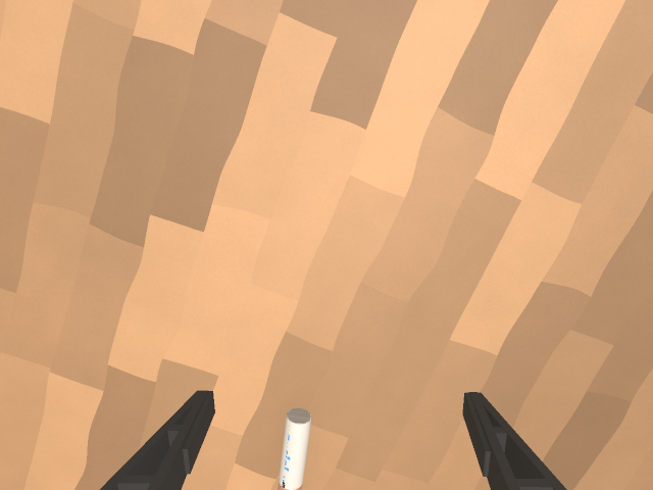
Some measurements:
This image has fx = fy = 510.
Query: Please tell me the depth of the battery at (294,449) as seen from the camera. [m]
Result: The camera is 0.210 metres from the battery at (294,449).
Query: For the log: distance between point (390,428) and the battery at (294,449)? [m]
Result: Estimated: 0.042 metres.
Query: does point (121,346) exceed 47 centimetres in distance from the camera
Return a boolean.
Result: False
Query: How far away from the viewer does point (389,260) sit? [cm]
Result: The depth is 19.3 centimetres.
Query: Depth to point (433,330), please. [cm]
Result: 20.2 centimetres from the camera.
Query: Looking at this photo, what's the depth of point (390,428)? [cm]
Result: Roughly 21.8 centimetres.
